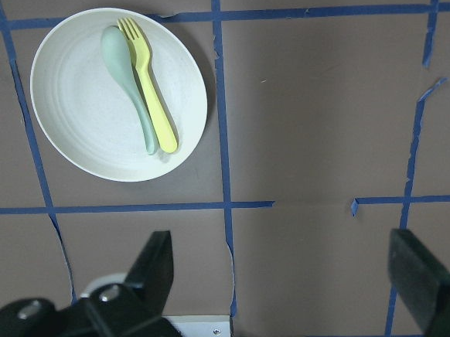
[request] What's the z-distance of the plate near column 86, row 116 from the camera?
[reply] 441 mm
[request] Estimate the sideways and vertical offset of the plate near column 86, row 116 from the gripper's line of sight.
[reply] left by 222 mm / up by 21 mm
